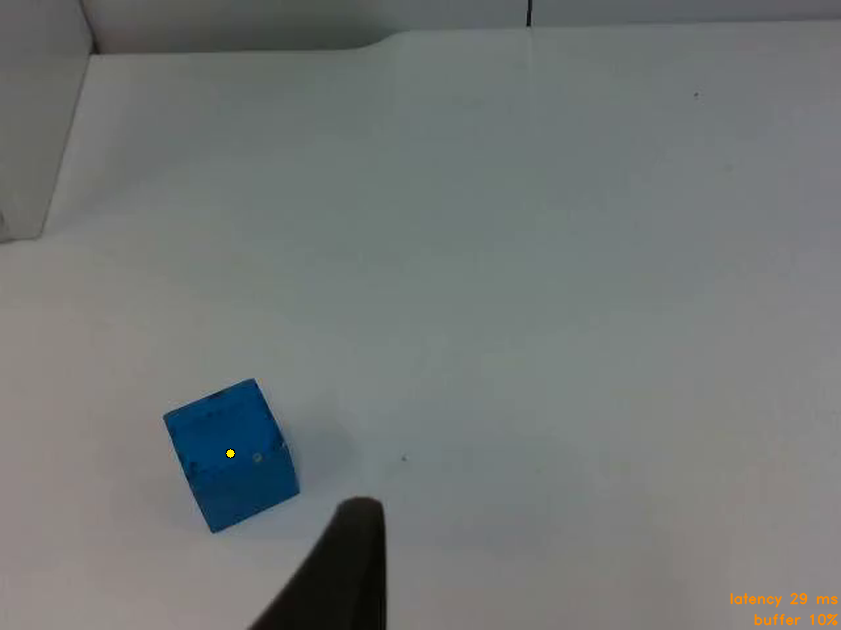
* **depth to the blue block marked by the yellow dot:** 398 mm
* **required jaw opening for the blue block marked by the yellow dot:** 50 mm
